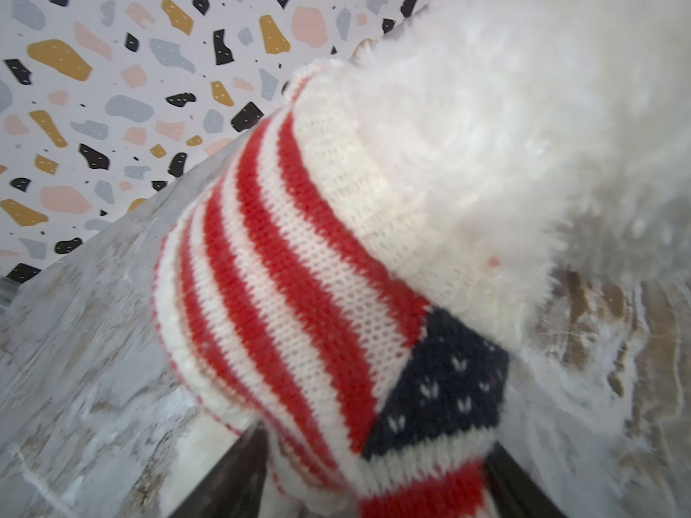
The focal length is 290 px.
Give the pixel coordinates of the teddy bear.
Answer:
(513, 134)

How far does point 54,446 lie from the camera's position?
26.9 cm

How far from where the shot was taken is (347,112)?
70 mm

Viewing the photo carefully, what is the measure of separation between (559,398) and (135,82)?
63.0 cm

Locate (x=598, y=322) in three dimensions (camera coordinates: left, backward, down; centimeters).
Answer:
(-13.1, -14.1, 3.1)

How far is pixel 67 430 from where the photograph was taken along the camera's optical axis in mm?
273

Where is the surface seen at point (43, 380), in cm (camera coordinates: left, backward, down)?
(33.4, -33.8, 12.7)

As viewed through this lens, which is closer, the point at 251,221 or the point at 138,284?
the point at 251,221

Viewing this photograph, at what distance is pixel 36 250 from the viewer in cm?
55.7

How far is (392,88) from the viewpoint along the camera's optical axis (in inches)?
2.64

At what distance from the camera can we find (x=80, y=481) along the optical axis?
23.2 centimetres

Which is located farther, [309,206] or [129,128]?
[129,128]

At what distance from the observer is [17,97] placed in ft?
1.466

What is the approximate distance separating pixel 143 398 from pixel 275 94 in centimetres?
48.6

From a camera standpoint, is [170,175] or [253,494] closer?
[253,494]

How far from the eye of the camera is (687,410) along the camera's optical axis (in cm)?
11.0

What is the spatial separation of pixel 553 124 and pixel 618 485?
14.0cm

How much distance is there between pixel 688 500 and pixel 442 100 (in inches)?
6.37
